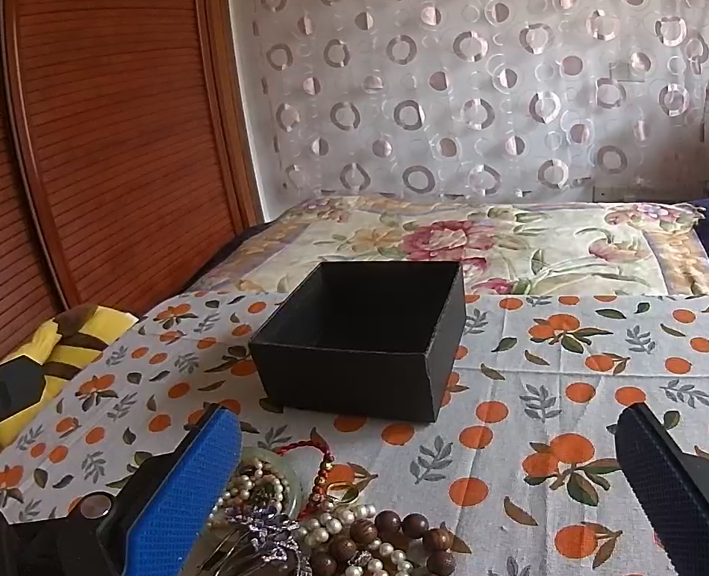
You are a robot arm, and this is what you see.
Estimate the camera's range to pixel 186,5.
Looks like 1139 mm.
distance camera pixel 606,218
It's 1160 mm away.
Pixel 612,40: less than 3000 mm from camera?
Yes
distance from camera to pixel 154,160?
Maybe 1125 mm.
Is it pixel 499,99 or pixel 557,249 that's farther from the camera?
Pixel 499,99 lies farther out.
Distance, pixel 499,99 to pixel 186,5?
~1397 mm
